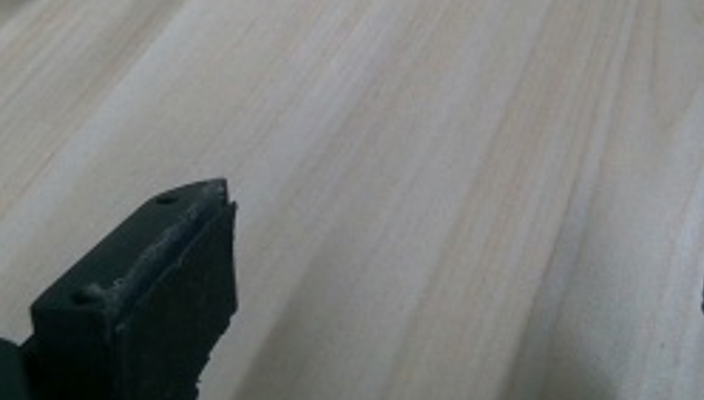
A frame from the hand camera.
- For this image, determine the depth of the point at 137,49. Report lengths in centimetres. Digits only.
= 15.1
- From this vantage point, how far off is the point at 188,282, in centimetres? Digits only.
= 8.0
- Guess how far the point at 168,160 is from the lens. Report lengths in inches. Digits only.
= 5.5
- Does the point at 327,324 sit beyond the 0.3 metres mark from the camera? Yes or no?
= No.
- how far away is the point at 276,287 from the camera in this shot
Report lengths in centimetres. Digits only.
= 12.7
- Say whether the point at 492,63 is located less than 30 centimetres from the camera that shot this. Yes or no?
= Yes.
